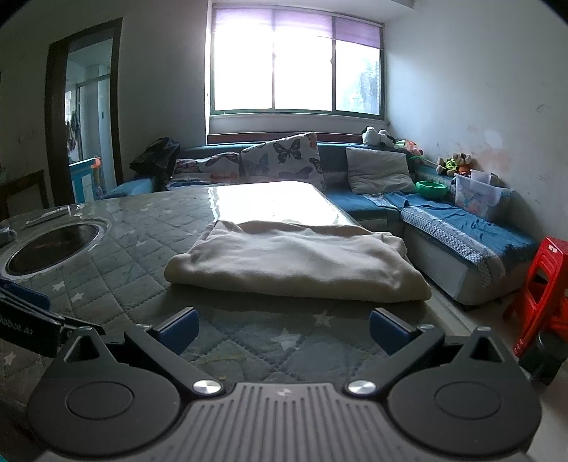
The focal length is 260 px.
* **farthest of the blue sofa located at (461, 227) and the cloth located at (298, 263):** The blue sofa.
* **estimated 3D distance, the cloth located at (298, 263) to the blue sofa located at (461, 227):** 144.0 centimetres.
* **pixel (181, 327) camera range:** 10.4 centimetres.
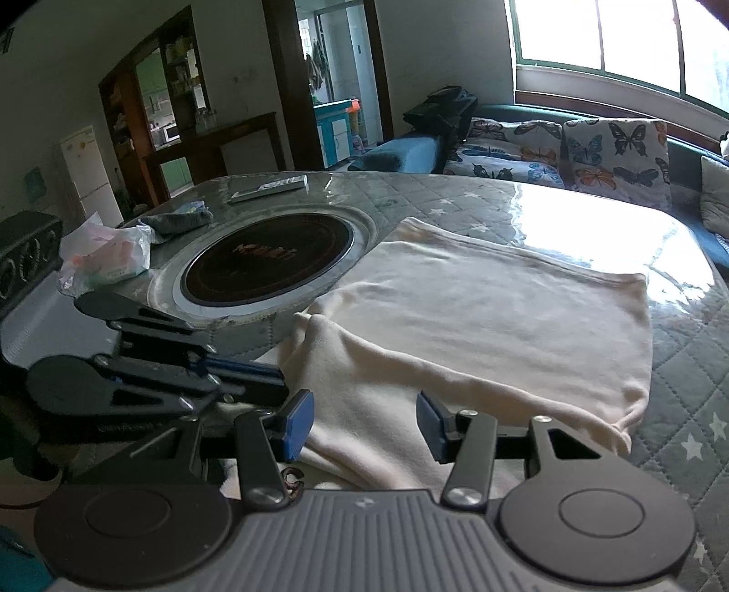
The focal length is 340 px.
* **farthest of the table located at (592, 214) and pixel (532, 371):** The table located at (592, 214).
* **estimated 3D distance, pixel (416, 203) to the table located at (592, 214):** 27.0 centimetres.
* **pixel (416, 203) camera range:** 47.7 centimetres.
